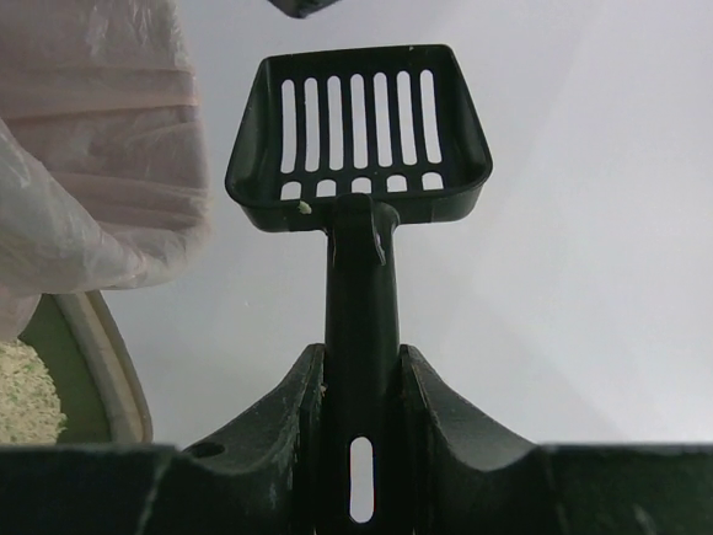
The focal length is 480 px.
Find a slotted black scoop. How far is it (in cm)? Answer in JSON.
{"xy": [418, 159], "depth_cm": 21.7}
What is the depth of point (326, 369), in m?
0.131
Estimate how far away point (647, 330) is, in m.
0.729
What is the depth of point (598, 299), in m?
0.704
